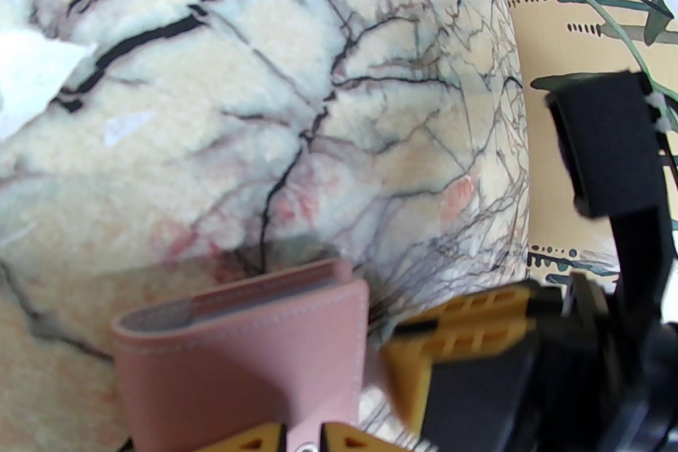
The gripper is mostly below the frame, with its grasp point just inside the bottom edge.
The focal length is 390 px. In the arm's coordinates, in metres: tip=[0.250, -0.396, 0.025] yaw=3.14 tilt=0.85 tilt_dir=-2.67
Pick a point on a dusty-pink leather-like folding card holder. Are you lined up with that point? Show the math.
Dusty-pink leather-like folding card holder: at (224, 361)
Going straight down, the gripper lands at: (284, 422)
Offset right in the image ≈ -0.018 m
Offset up in the image ≈ 0.024 m
Image right, in the arm's axes = (cos(yaw), sin(yaw)) = (cos(3.14), sin(3.14)) = (-1.000, 0.002)
Image up, in the arm's axes = (-sin(yaw), cos(yaw)) = (-0.002, -1.000)
Move = offset right × image right + offset up × image up = -0.018 × (-1.000, 0.002) + 0.024 × (-0.002, -1.000) = (0.018, -0.024) m
New position = tip + move = (0.250, -0.396) + (0.018, -0.024) = (0.268, -0.420) m
Length of the move = √(0.018² + (-0.024)²) = 0.030 m
Lined up (within 0.02 m)? 0.030 ≥ 0.02, so no
